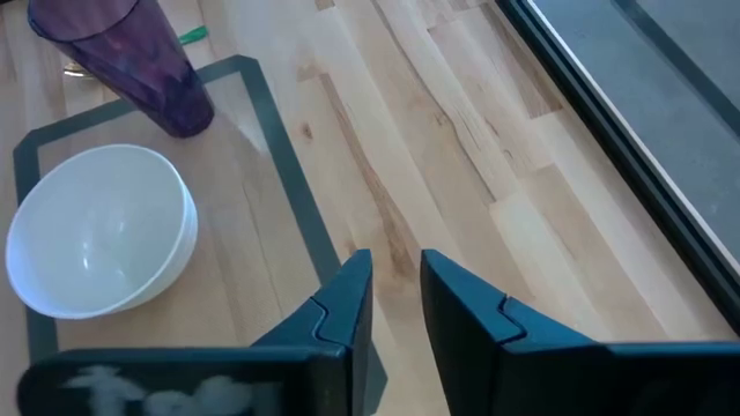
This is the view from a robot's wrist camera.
Horizontal side of the fingertips where the white bowl located at (x=104, y=232) appears: left
Toward the white bowl located at (x=104, y=232), the purple cup located at (x=113, y=34) needs a camera-frame move of 62 millimetres to the left, 154 millimetres down and 79 millimetres forward.
